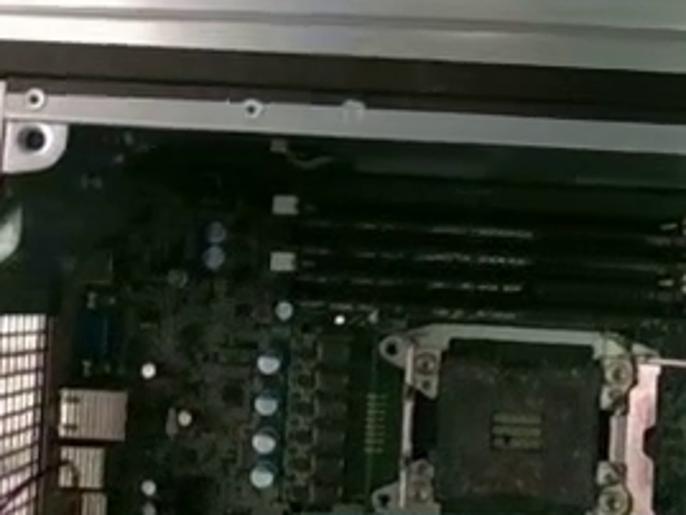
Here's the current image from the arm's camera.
Between the spot at pixel (x=121, y=31) and the spot at pixel (x=297, y=123), which is further from where the shot was taken?
the spot at pixel (x=121, y=31)
Please estimate how far the spot at pixel (x=235, y=302) lies from the spot at pixel (x=409, y=319).
6.5 cm
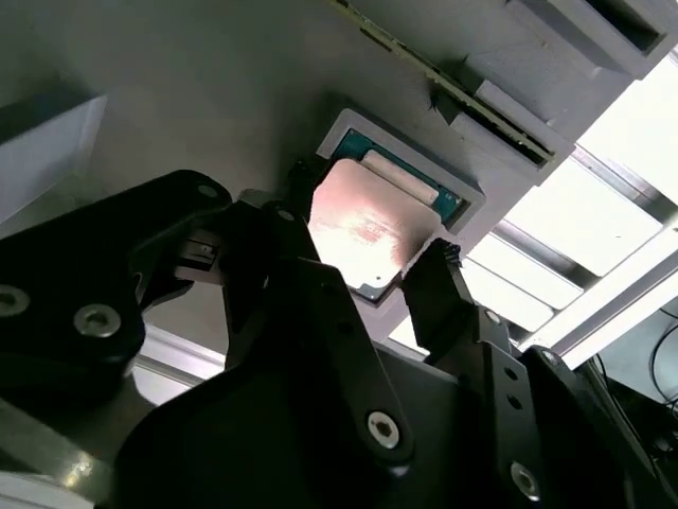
Between the spot at pixel (x=379, y=372) and the spot at pixel (x=385, y=22), which is further from where the shot was taken?
the spot at pixel (x=385, y=22)
Please estimate how far the spot at pixel (x=652, y=238) lies from the spot at pixel (x=379, y=372).
15.9 cm
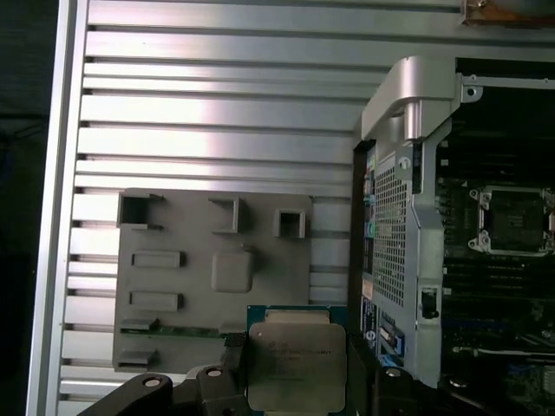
Between the spot at pixel (x=295, y=327) and the spot at pixel (x=192, y=131), which is further from where the shot was taken?
the spot at pixel (x=192, y=131)
Please estimate how far the spot at pixel (x=295, y=327) lies from the spot at pixel (x=367, y=378).
4.1 cm
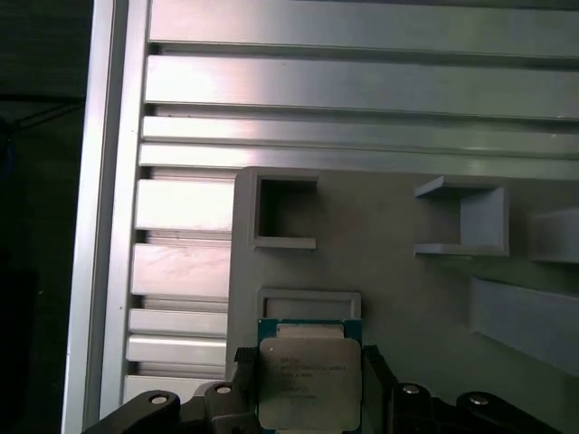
Between the spot at pixel (x=185, y=411) and the spot at pixel (x=481, y=366), which is further from where the shot was taken?
the spot at pixel (x=481, y=366)
Please estimate how far the spot at pixel (x=450, y=393) lies from the spot at pixel (x=459, y=201).
11.3 cm
